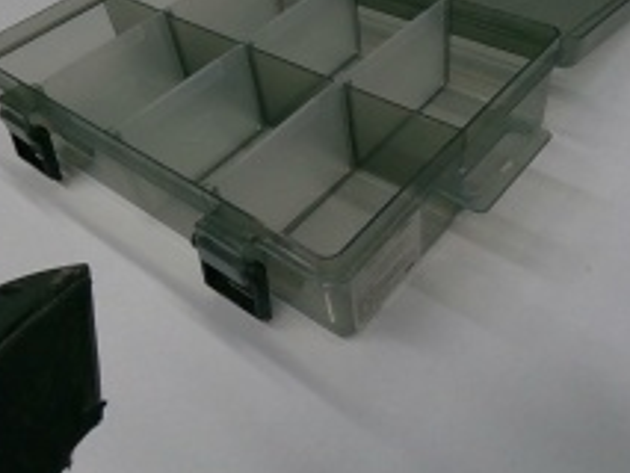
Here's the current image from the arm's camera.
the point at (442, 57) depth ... 10.3 inches
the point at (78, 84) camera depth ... 10.0 inches
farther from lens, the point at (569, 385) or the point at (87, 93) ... the point at (87, 93)
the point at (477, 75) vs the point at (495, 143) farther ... the point at (477, 75)
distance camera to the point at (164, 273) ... 9.0 inches
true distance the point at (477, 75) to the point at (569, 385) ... 5.4 inches
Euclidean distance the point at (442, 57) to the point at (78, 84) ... 5.7 inches
